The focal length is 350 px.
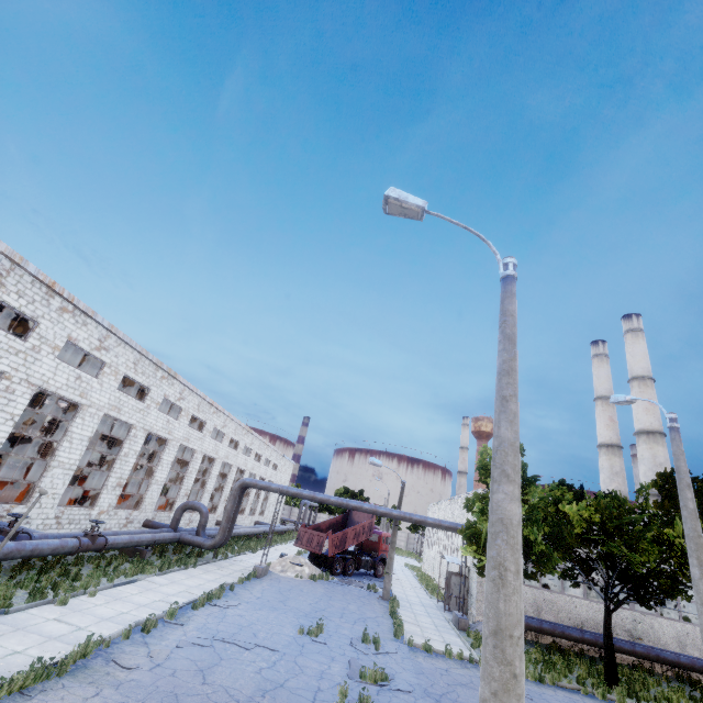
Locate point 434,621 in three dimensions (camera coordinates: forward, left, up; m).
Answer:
(20.36, -4.80, -15.62)

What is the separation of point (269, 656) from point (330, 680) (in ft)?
6.80

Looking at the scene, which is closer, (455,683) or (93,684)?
(93,684)

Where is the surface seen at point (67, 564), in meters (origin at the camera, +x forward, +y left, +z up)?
(15.02, 12.13, -9.08)

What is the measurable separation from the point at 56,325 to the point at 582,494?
27328mm

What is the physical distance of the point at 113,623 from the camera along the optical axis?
10945 mm

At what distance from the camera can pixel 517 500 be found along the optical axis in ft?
14.5

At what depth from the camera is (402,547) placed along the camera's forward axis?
245 ft

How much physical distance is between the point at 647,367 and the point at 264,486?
4282cm

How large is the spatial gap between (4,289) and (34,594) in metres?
11.6

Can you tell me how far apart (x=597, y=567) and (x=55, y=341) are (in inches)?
1162

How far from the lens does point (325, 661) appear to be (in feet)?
38.1

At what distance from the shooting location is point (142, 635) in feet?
34.7

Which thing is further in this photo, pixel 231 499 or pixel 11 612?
pixel 231 499

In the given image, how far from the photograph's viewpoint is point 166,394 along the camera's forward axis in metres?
25.9

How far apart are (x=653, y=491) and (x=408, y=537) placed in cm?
5189

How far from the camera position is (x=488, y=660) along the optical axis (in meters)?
3.80

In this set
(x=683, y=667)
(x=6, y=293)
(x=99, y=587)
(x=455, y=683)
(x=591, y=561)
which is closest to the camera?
(x=455, y=683)

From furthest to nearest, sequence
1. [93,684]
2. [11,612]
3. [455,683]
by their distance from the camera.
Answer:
[455,683] > [11,612] > [93,684]

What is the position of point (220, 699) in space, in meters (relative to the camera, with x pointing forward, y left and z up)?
(8.27, 3.09, -8.18)

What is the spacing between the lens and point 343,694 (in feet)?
30.5

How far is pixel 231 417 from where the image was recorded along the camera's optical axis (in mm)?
36469

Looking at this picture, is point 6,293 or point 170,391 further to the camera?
point 170,391
